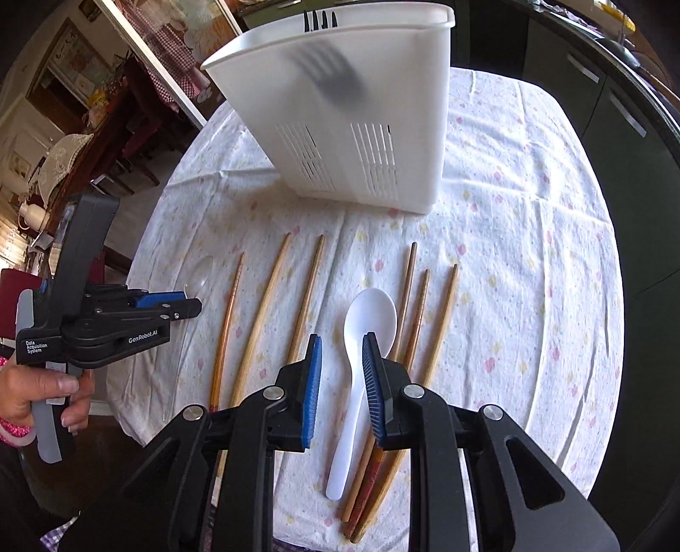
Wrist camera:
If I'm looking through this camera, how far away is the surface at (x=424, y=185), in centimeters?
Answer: Looks like 16.9cm.
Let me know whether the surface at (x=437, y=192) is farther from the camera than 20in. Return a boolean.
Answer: false
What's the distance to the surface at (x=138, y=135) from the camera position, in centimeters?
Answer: I'd say 125.8cm.
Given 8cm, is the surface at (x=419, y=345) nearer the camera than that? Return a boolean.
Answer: false
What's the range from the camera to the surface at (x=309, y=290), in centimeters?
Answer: Around 20.9cm.
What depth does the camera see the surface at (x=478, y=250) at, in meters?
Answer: About 0.186m.
